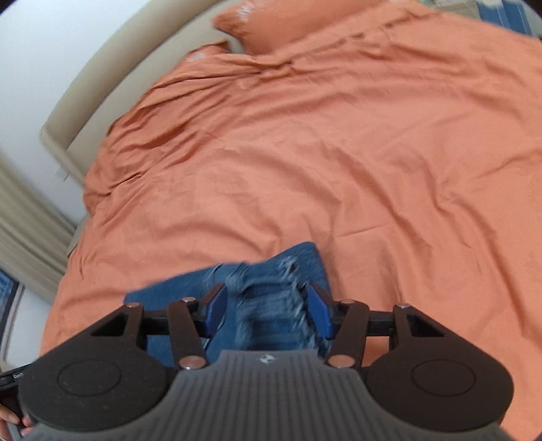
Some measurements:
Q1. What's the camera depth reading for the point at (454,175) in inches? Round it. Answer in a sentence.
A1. The camera is separated from the point at (454,175) by 8 in.

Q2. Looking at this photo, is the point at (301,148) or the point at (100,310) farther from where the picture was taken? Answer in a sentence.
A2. Between the point at (100,310) and the point at (301,148), the one that lies farther from the camera is the point at (100,310).

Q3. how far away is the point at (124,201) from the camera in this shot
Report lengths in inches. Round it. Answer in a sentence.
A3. The distance between the lens and the point at (124,201) is 26 in.

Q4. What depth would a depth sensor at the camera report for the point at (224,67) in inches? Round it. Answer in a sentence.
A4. The point at (224,67) is at a depth of 27 in.

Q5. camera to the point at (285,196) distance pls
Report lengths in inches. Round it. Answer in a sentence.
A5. The point at (285,196) appears at a camera distance of 12 in.

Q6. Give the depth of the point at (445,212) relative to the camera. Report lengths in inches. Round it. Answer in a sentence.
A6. The point at (445,212) lies at roughly 7 in from the camera.

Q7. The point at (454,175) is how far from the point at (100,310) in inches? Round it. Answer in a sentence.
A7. Taking depth into account, the point at (100,310) and the point at (454,175) are 24 in apart.

